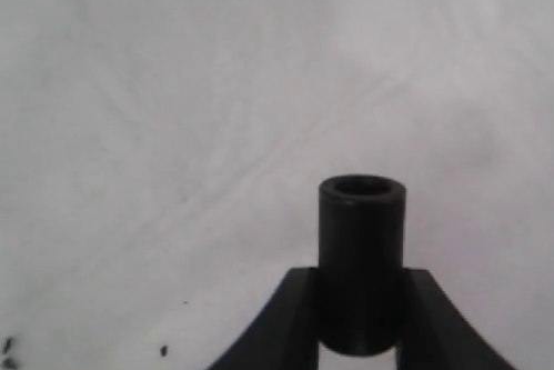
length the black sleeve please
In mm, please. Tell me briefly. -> 39 millimeters.
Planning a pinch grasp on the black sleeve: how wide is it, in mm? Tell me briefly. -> 17 millimeters
